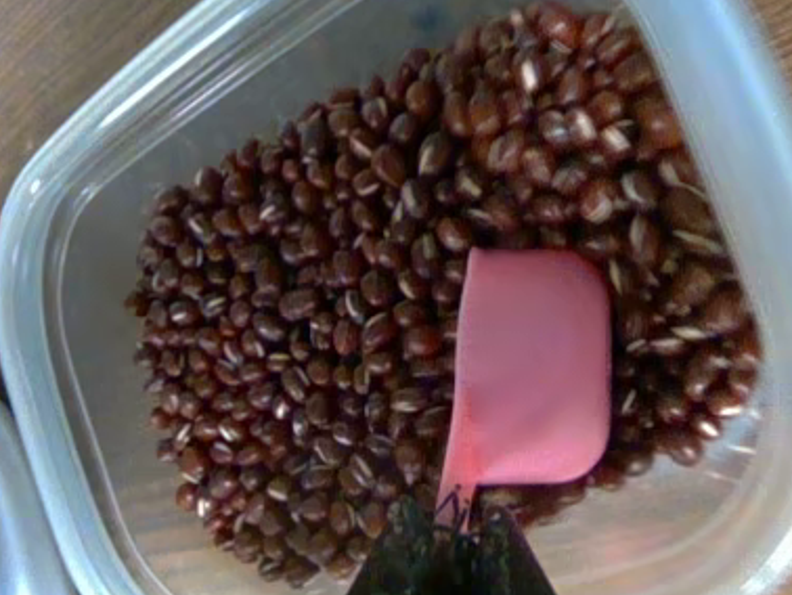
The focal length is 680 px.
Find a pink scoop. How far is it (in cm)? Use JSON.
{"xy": [529, 430], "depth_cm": 10.5}
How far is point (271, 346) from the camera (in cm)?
14.7
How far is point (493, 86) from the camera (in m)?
0.119
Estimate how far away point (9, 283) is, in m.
0.147
